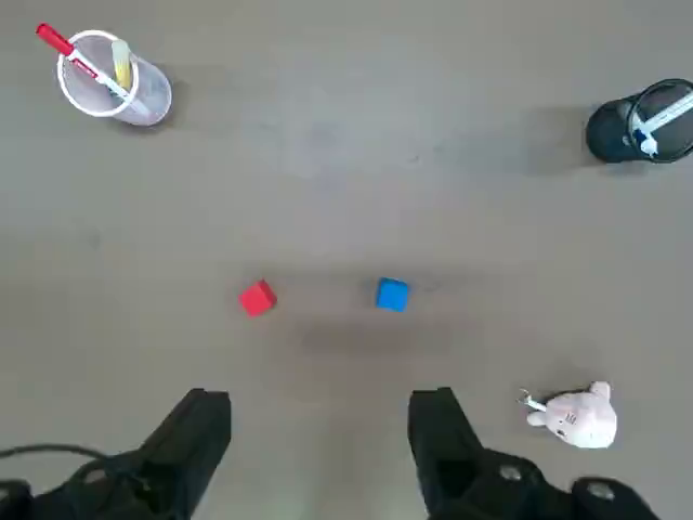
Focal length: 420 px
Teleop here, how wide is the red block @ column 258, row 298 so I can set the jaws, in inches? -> Approx. 1.7 in
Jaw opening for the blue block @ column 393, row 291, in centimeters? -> Approx. 4.3 cm
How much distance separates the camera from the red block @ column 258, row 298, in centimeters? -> Approx. 56.4 cm
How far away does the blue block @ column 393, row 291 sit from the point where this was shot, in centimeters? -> Approx. 56.6 cm
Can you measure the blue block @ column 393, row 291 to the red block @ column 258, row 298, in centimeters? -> Approx. 18.2 cm
